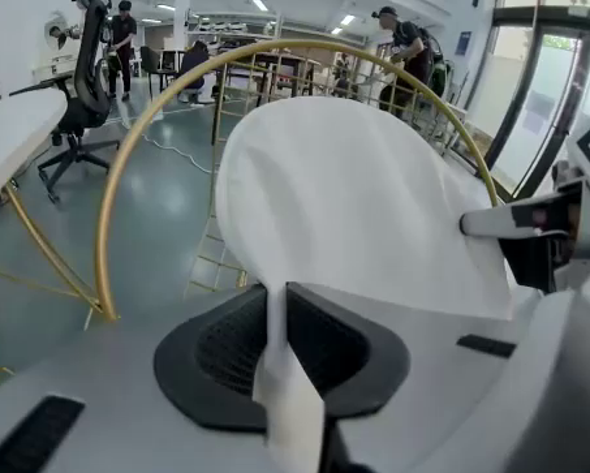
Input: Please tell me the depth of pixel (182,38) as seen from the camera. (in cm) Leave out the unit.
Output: 205.0
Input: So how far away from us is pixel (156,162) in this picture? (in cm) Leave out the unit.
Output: 101.4
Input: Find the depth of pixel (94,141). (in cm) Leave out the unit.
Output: 98.8
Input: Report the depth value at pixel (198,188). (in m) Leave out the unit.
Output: 0.960
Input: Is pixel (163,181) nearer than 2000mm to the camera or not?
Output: yep
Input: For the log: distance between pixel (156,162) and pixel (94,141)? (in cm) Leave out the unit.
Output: 78.0
